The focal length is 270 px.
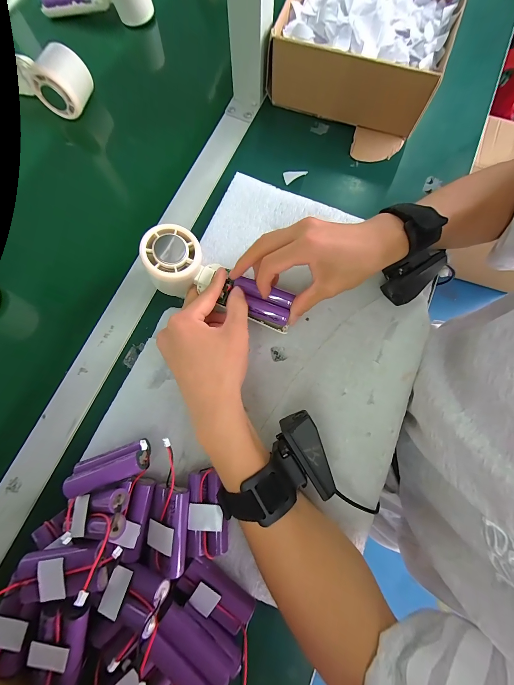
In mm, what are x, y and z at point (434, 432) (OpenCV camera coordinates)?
(156, 79, 234)

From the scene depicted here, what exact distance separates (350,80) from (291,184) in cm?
12.5

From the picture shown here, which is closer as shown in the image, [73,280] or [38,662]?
[38,662]

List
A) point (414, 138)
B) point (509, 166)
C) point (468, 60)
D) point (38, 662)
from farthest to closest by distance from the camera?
point (468, 60) > point (414, 138) > point (509, 166) > point (38, 662)

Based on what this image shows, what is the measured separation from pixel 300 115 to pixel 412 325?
33.0cm

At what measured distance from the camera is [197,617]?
0.227 metres

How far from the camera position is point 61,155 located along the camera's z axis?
0.405 m

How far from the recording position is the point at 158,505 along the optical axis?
0.240 m

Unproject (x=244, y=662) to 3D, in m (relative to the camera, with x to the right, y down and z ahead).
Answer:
(-0.010, 0.256, 0.214)

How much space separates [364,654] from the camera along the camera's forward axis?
0.581 feet

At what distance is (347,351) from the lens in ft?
0.953

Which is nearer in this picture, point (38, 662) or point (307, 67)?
point (38, 662)

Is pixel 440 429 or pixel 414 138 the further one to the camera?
pixel 414 138

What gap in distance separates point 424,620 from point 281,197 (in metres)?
0.415

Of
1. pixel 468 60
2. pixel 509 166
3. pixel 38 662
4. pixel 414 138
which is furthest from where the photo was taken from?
pixel 468 60

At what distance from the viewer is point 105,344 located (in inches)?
11.73

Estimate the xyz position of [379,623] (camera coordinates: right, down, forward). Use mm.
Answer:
(87, 199, 189)

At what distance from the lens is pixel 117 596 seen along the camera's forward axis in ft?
0.711

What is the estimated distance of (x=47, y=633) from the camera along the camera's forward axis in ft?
0.706

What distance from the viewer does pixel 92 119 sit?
0.379 m

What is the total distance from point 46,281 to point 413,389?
1.856ft

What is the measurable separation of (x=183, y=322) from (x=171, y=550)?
0.621ft

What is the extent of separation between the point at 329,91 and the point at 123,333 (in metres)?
0.386
